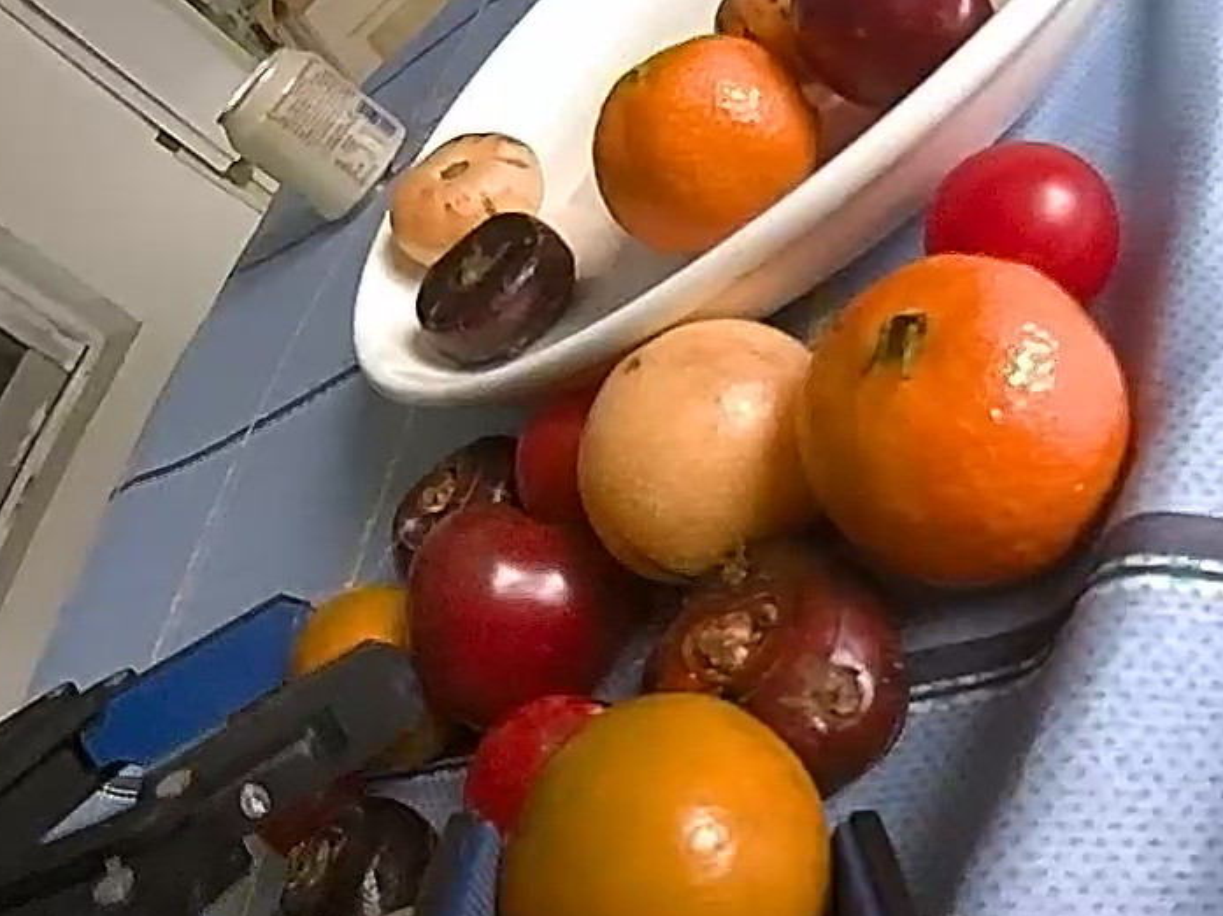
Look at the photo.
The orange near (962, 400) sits 12.5 centimetres from the camera.
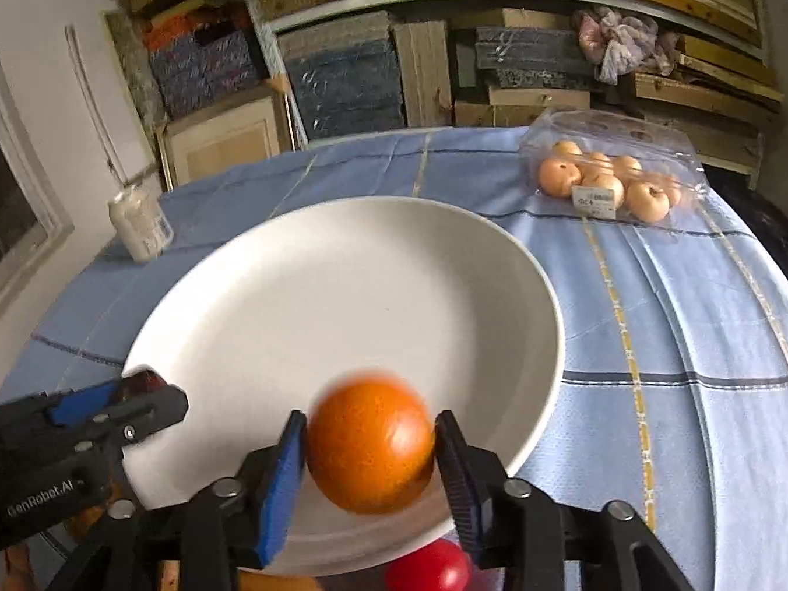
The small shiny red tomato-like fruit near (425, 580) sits 10.3 centimetres from the camera.
